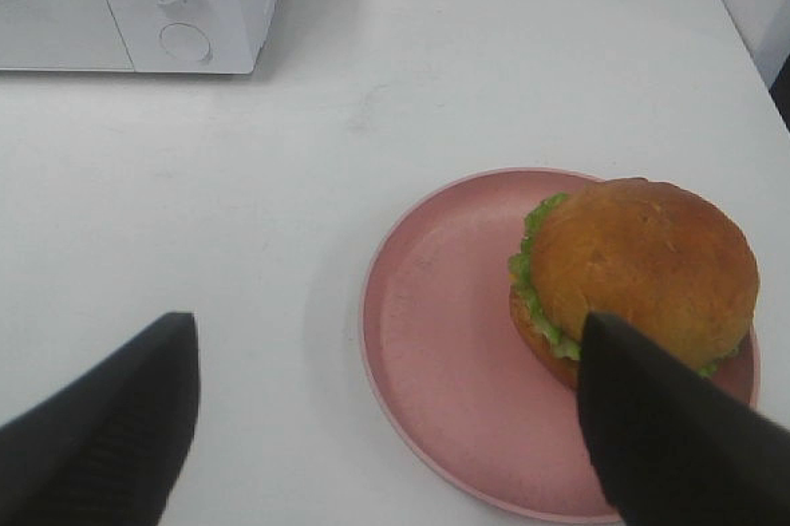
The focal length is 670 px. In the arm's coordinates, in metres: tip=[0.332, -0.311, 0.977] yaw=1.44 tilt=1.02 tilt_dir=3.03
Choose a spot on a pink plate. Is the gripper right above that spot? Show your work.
Pink plate: at (433, 359)
Spot straight below the gripper: below the picture
Gap right in the picture ≈ 0.024 m
Gap up in the picture ≈ 0.099 m
Picture right, in the arm's axes = (cos(yaw), sin(yaw)) = (cos(1.44), sin(1.44)) = (0.130, 0.991)
Picture up, in the arm's axes = (-sin(yaw), cos(yaw)) = (-0.991, 0.130)
Move = gap right × picture right + gap up × picture up = 0.024 × (0.130, 0.991) + 0.099 × (-0.991, 0.130) = (-0.095, 0.037) m
New position = tip + move = (0.332, -0.311) + (-0.095, 0.037) = (0.237, -0.274) m
Length of the move = √((-0.095)² + 0.037²) = 0.102 m
Lined up (within 0.02 m)? 0.102 ≥ 0.02, so no
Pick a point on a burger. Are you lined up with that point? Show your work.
Burger: at (638, 277)
Spot straight below the gripper: below the picture
Gap right in the picture ≈ 0.111 m
Gap up in the picture ≈ 0.099 m
Picture right, in the arm's axes = (cos(yaw), sin(yaw)) = (cos(1.44), sin(1.44)) = (0.130, 0.991)
Picture up, in the arm's axes = (-sin(yaw), cos(yaw)) = (-0.991, 0.130)
Move = gap right × picture right + gap up × picture up = 0.111 × (0.130, 0.991) + 0.099 × (-0.991, 0.130) = (-0.084, 0.123) m
New position = tip + move = (0.332, -0.311) + (-0.084, 0.123) = (0.248, -0.188) m
Length of the move = √((-0.084)² + 0.123²) = 0.149 m
Lined up (within 0.02 m)? 0.149 ≥ 0.02, so no
